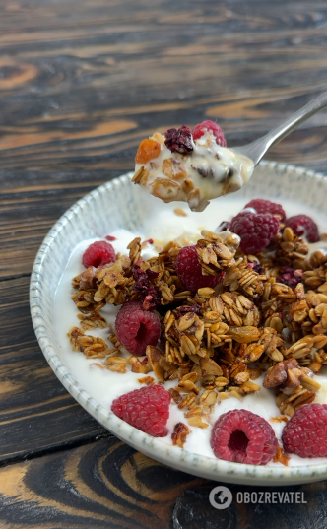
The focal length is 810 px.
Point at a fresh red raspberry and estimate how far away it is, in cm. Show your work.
Pixel: (243, 438)
Opposite edges: (213, 429), (276, 447)
Size in the image = √((276 − 213)² + (447 − 429)²) = 66 px
Real size ≈ 2.1 cm
Distance = focal length × real size / size in the image = 810 × 2.1 / 66 = 25.8 cm
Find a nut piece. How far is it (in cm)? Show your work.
Pixel: (283, 374)
Opposite edges: (263, 382), (299, 369)
Size in the image = √((299 − 263)² + (382 − 369)²) = 38 px
Real size ≈ 1.3 cm
Distance = focal length × real size / size in the image = 810 × 1.3 / 38 = 27.7 cm
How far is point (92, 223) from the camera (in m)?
0.34
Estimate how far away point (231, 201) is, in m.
0.36
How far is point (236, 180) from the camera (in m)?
0.30
